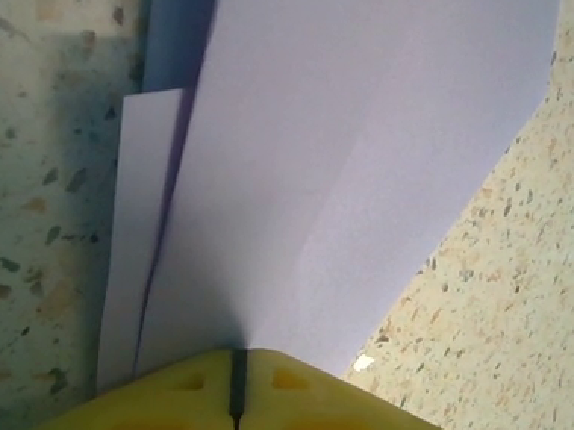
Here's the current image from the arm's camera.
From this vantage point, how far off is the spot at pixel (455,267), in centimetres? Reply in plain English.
The z-distance from the camera to the spot at pixel (455,267) is 13.5 cm.
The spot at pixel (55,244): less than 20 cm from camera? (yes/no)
Yes.
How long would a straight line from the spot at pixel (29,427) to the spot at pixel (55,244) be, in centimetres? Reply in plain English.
Straight-line distance, the spot at pixel (29,427) to the spot at pixel (55,244): 2.5 cm.
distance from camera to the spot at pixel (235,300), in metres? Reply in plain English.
Looking through the camera, the spot at pixel (235,300) is about 0.089 m away.
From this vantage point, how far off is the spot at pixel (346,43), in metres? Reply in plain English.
The estimated depth of the spot at pixel (346,43) from the camera is 0.085 m.
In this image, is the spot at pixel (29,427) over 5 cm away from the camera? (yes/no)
Yes.
